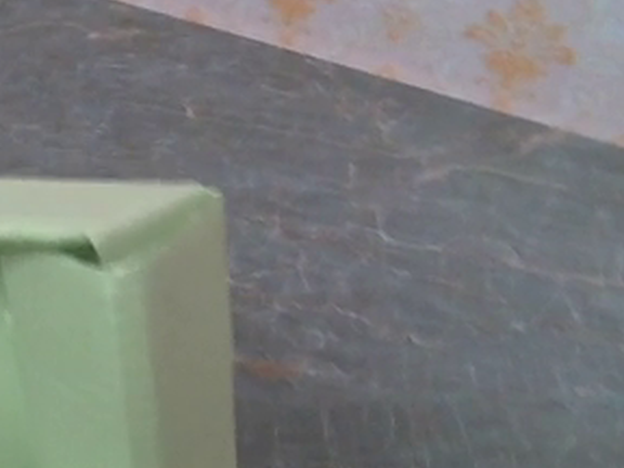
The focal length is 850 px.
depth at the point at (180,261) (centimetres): 14
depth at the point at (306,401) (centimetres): 32
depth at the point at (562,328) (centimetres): 37
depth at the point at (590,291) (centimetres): 39
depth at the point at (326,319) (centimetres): 36
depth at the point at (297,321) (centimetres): 36
